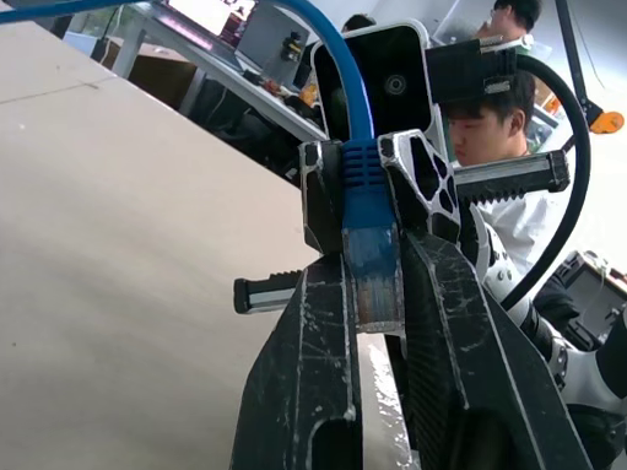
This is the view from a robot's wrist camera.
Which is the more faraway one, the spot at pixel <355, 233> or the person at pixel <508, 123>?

The person at pixel <508, 123>

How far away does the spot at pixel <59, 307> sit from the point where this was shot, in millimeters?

Roughly 244 millimeters

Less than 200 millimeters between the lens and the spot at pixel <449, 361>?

Yes

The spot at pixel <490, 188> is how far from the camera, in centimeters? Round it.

Roughly 17 centimeters

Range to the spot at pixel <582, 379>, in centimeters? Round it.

Roughly 31 centimeters

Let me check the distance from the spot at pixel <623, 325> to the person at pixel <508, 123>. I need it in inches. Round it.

Roughly 28 inches

